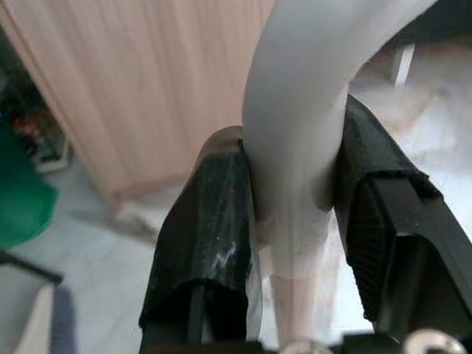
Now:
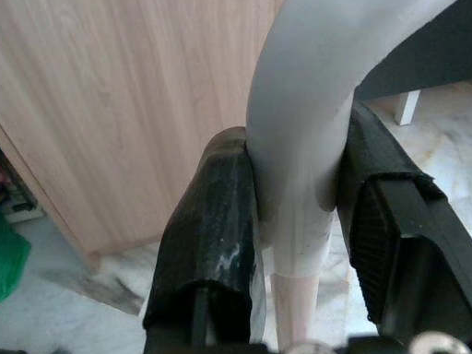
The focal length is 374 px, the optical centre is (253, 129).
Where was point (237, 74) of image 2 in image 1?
[242, 21]
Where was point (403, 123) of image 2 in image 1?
[398, 83]
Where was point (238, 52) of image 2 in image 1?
[243, 0]
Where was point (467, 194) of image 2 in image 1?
[455, 143]
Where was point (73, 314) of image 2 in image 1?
[99, 246]
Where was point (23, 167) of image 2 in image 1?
[57, 106]
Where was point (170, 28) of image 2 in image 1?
out of view
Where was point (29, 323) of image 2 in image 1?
[61, 253]
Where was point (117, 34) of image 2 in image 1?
out of view
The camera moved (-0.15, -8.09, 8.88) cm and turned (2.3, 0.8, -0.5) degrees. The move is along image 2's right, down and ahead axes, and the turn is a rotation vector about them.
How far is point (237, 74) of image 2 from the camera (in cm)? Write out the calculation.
Match in image 1: (242, 21)
Lens distortion: small
With the camera's turn undone = (242, 21) rotated by (-2.3, -0.8, 0.5) degrees = (238, 37)
Disparity in y = 37 - 74 = -37 px
Pixels from centre = 37 - 129 = -92 px
Depth = (focal length · move down - pixels from centre · move ahead) / disparity = (374 · (-8.09) - (-92) · 8.88) / (-37) = (-3025.66 - (-816.96)) / (-37) = -2208.7 / (-37) = 59.7 cm
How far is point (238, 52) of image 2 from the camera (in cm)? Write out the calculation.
Match in image 1: (243, 0)
Lens distortion: small
With the camera's turn undone = (243, 0) rotated by (-2.3, -0.8, 0.5) degrees = (239, 16)
Disparity in y = 16 - 52 = -36 px
Pixels from centre = 16 - 129 = -113 px
Depth = (focal length · move down - pixels from centre · move ahead) / disparity = (374 · (-8.09) - (-113) · 8.88) / (-36) = (-3025.66 - (-1003.44)) / (-36) = -2022.22 / (-36) = 56.2 cm
